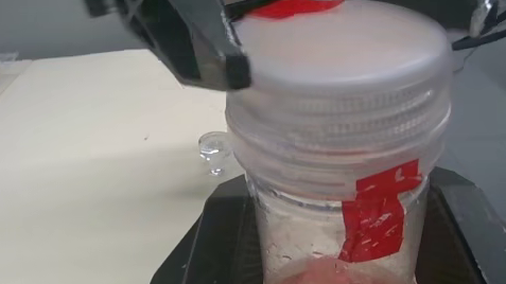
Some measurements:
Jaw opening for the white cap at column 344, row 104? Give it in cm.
I'd estimate 3.3 centimeters.
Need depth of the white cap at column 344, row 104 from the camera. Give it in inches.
That's 2.2 inches.
